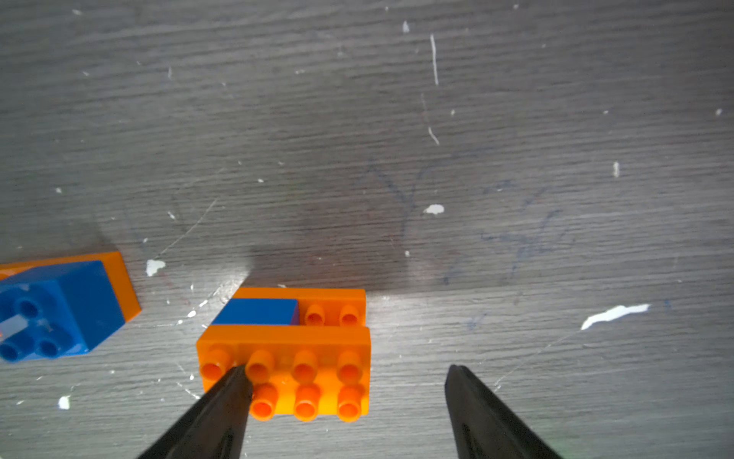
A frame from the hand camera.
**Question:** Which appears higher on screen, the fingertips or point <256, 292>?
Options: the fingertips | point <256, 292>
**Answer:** point <256, 292>

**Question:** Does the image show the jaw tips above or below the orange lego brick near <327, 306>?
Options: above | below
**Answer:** below

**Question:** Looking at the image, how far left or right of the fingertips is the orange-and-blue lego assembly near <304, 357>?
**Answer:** 1.8 cm to the left

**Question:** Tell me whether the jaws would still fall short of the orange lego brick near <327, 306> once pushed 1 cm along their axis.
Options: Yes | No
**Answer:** Yes

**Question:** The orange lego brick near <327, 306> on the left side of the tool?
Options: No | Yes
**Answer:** Yes

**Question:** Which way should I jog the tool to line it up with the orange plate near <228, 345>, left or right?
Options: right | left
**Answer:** left

